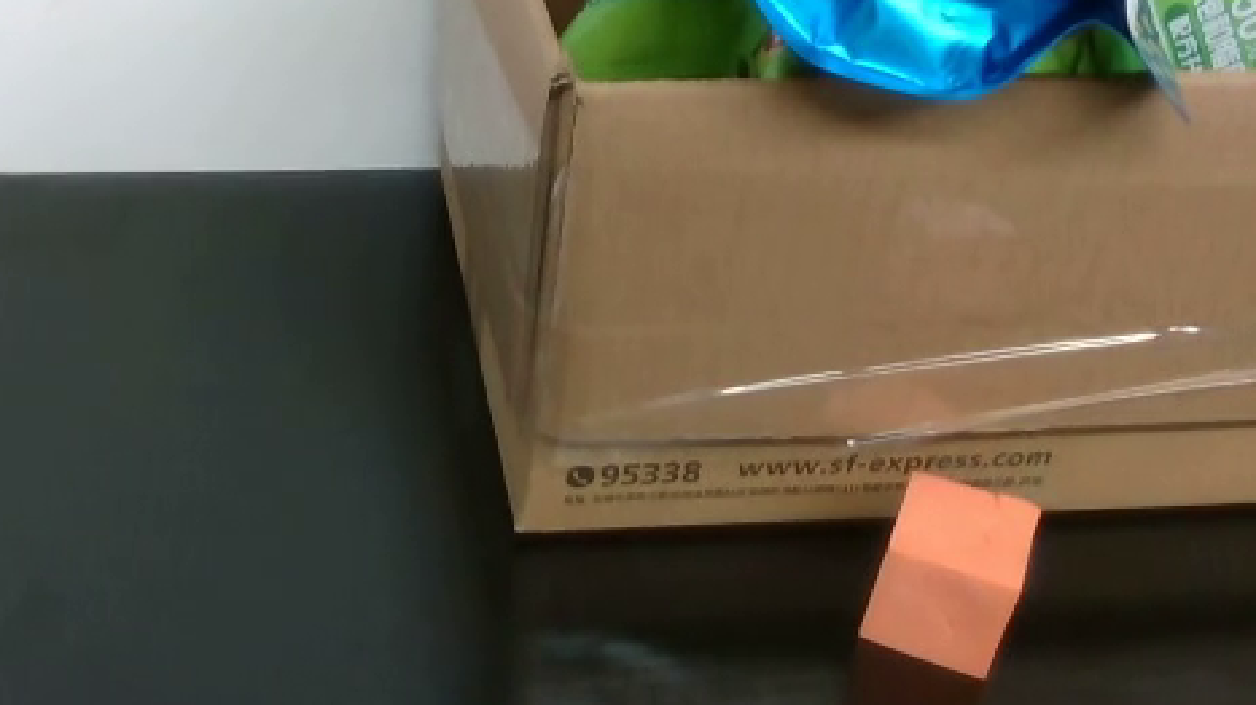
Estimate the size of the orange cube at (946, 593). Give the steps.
Physical size ≈ 5.2 cm
Edges: (923, 663), (981, 489)
Apparent size = √((981 - 923)² + (663 - 489)²) = 183 px
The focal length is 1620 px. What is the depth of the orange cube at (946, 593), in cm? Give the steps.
Depth = focal length · physical size / apparent size = 1620 · 5.2 / 183 = 46.0 cm
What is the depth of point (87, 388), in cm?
55.5
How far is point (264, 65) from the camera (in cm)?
64.4
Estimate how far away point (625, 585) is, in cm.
48.9
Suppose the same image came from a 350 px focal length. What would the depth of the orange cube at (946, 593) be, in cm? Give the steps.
Depth = focal length · physical size / apparent size = 350 · 5.2 / 183 = 9.9 cm
